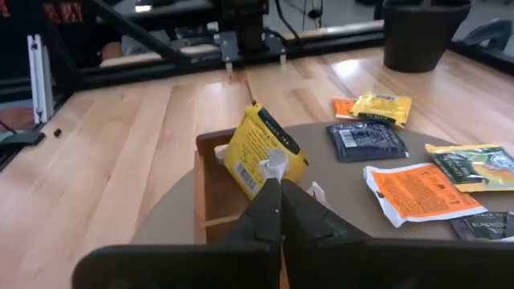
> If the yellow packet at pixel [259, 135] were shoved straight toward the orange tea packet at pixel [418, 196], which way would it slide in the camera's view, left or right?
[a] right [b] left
[a] right
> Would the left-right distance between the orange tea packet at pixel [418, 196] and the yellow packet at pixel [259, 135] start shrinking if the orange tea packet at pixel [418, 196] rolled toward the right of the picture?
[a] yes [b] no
[b] no
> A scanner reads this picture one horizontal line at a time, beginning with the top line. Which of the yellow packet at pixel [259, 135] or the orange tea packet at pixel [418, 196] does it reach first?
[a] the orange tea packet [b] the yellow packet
[b] the yellow packet
